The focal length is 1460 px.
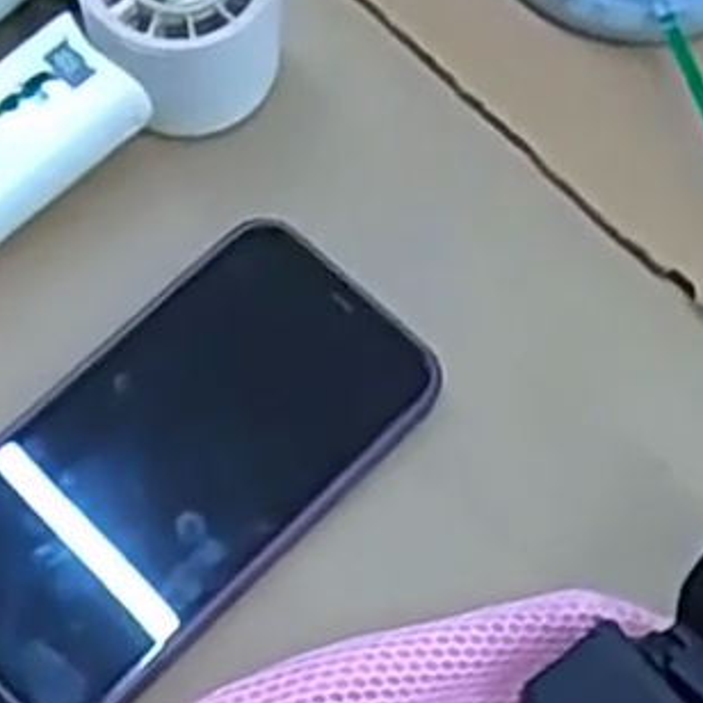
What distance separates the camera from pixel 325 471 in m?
0.40

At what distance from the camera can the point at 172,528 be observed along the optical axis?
0.39 metres

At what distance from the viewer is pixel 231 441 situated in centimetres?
39.7

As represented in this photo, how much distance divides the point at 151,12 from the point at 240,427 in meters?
0.12

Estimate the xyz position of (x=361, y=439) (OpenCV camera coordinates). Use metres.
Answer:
(0.003, 0.025, 0.402)

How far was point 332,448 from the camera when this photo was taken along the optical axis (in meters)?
0.40

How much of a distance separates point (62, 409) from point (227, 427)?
45 millimetres

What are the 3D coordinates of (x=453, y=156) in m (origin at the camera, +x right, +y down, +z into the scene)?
(0.031, -0.060, 0.462)

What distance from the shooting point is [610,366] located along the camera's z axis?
0.43 meters

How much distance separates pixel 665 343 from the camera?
0.43 meters

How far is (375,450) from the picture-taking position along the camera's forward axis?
15.88 inches

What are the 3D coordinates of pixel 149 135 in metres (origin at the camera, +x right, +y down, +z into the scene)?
(-0.060, -0.063, 0.439)

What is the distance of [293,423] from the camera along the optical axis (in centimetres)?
40.2

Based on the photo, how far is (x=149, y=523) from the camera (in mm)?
384
